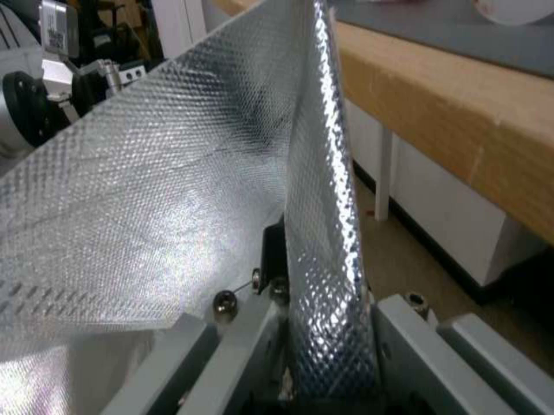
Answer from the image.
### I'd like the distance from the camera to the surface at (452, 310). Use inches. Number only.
35.7

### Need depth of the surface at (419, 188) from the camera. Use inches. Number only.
41.9

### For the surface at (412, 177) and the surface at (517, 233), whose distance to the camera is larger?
surface at (412, 177)

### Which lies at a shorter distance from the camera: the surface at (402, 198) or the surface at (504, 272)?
surface at (504, 272)

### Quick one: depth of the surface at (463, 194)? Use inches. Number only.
34.7

